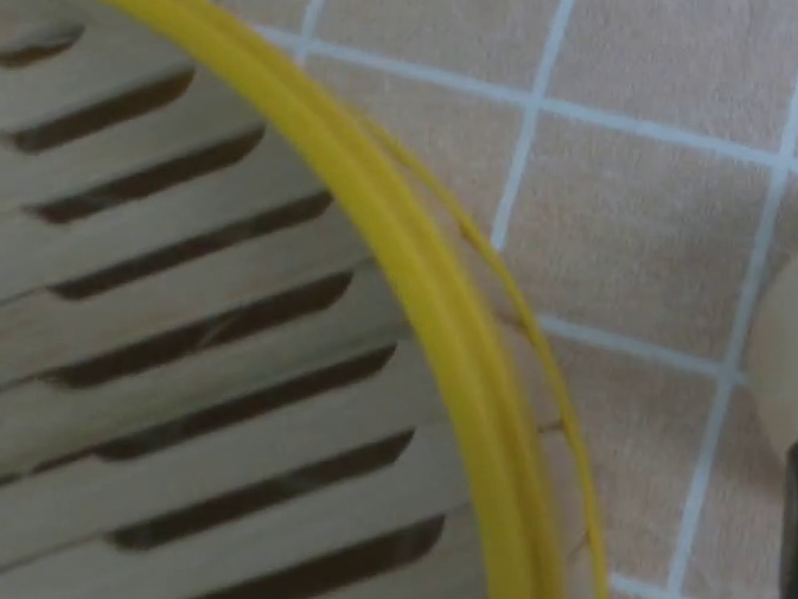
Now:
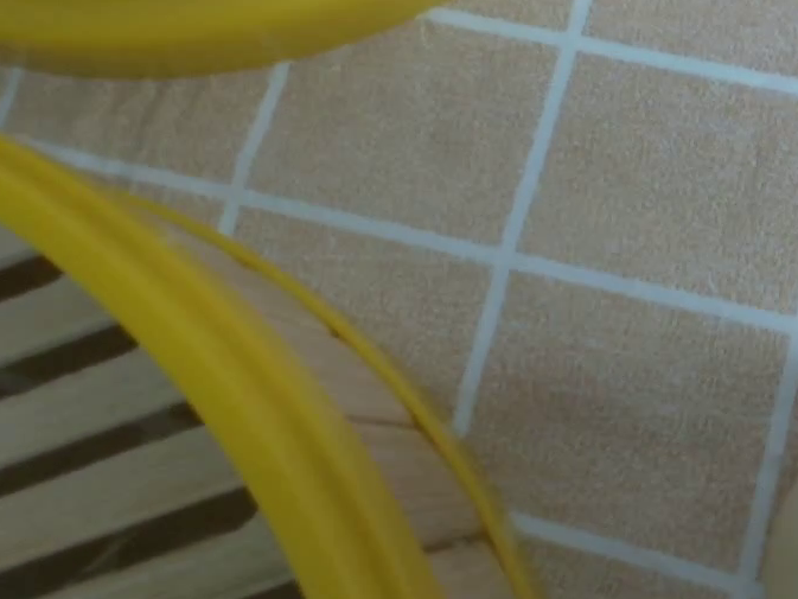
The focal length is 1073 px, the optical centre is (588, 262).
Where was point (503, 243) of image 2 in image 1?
[534, 89]
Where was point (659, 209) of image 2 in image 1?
[666, 60]
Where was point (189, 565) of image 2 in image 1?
[293, 332]
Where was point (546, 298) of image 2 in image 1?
[568, 135]
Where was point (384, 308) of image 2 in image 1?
[431, 142]
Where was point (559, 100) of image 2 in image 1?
out of view
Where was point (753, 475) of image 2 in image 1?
[739, 280]
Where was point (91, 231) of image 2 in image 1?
[233, 54]
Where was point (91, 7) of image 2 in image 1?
out of view
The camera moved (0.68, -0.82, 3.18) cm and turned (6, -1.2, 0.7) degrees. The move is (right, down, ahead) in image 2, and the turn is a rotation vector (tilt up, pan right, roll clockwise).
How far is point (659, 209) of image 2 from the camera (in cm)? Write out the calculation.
In image 1: (666, 60)
Lens distortion: small
With the camera's turn undone = (666, 60) rotated by (-6, 1.2, -0.7) degrees = (686, 173)
Shift in y = 173 - 209 = -36 px
Pixels from centre = 173 - 262 = -89 px
Depth = (focal length × move down - pixels from centre × move ahead) / shift = (1073 × (-0.82) - (-89) × 3.18) / (-36) = (-879.86 - (-283.02)) / (-36) = -596.84 / (-36) = 16.6 cm
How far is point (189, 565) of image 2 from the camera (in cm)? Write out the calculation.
In image 1: (293, 332)
Lens distortion: small
With the camera's turn undone = (293, 332) rotated by (-6, 1.2, -0.7) degrees = (315, 449)
Shift in x = 315 - 189 = 126 px
Pixels from centre = 315 - 588 = -273 px
Depth = (focal length × move right - pixels from centre × move ahead) / shift = (1073 × 0.68 - (-273) × 3.18) / 126 = (729.64 - (-868.14)) / 126 = 1597.78 / 126 = 12.7 cm
